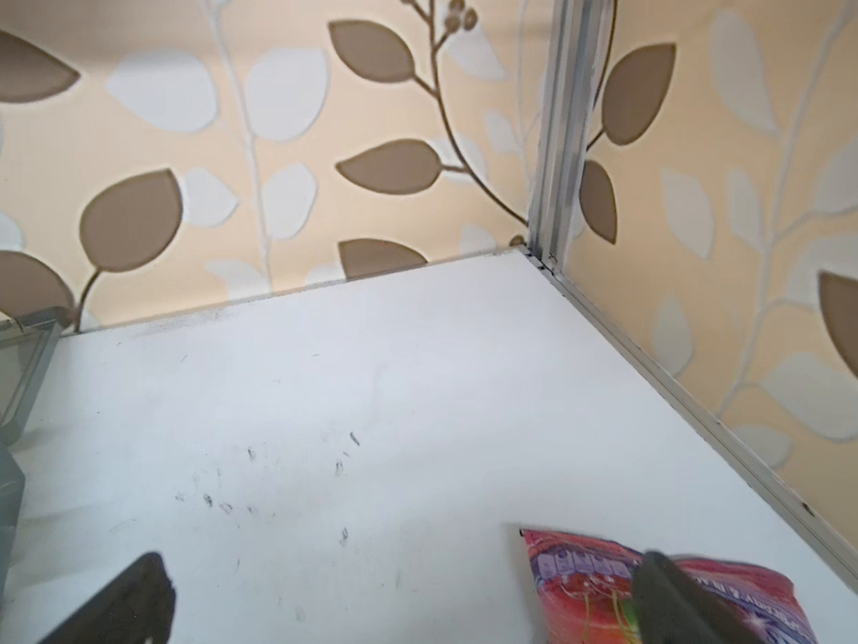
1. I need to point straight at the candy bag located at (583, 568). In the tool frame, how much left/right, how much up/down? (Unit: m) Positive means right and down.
+0.084, +0.101
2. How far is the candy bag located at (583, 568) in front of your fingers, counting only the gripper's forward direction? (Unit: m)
0.081
